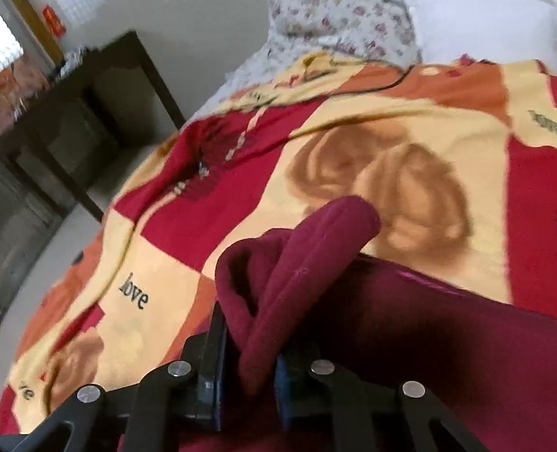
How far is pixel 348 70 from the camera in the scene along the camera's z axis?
0.424 m

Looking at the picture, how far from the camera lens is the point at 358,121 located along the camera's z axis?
11.64 inches

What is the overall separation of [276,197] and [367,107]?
0.463ft

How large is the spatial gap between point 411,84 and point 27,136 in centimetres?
140.5

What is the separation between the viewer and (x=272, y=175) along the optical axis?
31.5 cm

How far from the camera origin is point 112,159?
2058mm

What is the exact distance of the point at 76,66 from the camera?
105.6cm

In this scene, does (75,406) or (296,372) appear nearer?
(75,406)

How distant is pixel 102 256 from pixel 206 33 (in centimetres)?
123.5

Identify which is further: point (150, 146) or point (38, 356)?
point (150, 146)

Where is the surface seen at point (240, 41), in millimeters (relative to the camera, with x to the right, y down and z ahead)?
(-143, -821, 1130)

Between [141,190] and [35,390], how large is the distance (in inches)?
12.21

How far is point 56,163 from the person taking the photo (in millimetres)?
1054

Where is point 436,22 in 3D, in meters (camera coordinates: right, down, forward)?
(0.352, -0.428, 0.456)

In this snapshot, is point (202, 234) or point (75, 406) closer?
point (75, 406)

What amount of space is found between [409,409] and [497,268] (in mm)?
199

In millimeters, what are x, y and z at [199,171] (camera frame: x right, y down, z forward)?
(-111, -78, 407)

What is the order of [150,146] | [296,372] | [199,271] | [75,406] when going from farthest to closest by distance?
[150,146] → [199,271] → [296,372] → [75,406]

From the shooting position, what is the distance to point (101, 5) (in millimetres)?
1087

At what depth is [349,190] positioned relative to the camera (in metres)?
0.267

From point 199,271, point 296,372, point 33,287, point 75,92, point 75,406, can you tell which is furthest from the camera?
point 33,287

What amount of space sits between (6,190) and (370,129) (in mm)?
2268

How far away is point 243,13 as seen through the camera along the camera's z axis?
100.0 centimetres
